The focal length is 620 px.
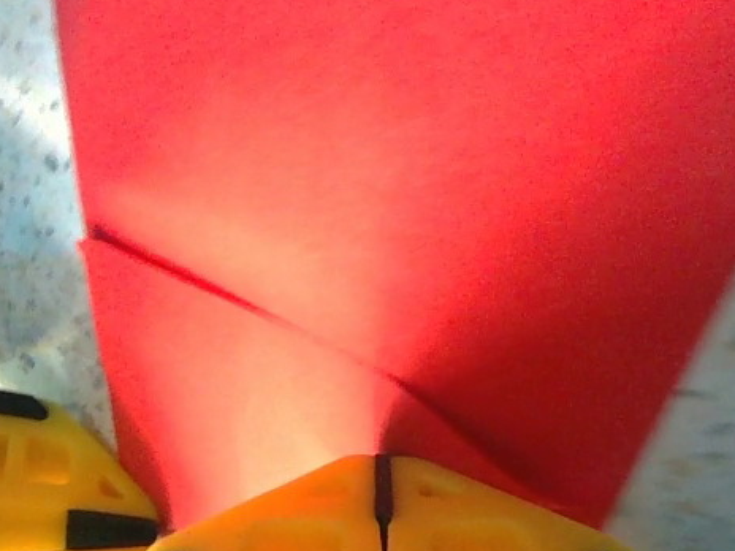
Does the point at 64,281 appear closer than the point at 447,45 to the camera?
No

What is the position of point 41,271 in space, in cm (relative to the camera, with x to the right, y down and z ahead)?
(-7.1, -0.1, 13.6)

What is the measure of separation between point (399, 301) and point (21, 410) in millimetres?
102

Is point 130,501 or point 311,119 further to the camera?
point 130,501

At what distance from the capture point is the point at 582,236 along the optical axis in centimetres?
6.6

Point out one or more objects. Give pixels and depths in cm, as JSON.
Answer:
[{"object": "paper", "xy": [453, 111], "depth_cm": 6.9}]

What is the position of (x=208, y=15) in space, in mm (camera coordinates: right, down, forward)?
(-22, -36, 84)

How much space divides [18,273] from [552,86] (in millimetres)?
129

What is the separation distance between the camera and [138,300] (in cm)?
11.7

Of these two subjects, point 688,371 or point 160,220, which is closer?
point 688,371

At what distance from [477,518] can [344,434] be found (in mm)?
32

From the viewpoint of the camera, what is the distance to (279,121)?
0.274 ft

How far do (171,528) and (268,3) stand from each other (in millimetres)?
119

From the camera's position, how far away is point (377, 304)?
85mm

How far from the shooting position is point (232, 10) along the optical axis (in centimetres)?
8.1

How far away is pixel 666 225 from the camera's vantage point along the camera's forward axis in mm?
61

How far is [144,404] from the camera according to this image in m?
0.13

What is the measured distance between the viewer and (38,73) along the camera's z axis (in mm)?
110
